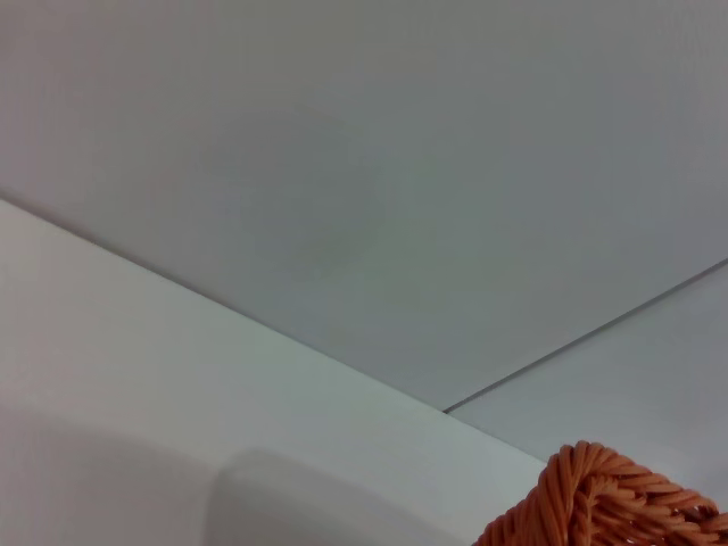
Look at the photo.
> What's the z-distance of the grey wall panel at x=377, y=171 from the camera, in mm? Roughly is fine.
around 276 mm
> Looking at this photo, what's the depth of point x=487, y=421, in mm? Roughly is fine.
around 465 mm
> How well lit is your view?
The lighting is rather dim, with soft shadows on the pale surfaces.
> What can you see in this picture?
I see plain pale grey and white panels meeting at thin seams, with part of an orange-brown woven wicker object at the lower right.
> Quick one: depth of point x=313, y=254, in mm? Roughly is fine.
around 309 mm
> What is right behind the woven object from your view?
Pale, plain panels
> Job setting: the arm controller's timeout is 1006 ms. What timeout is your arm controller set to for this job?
My arm controller's timeout is set to 1006 ms.
